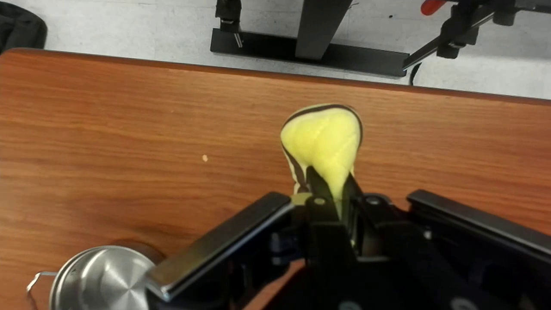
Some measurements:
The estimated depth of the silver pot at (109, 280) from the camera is 23.9 centimetres.
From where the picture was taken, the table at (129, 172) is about 26.6 centimetres away.
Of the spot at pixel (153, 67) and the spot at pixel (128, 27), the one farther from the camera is the spot at pixel (128, 27).
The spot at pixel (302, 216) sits 12.6 centimetres from the camera.
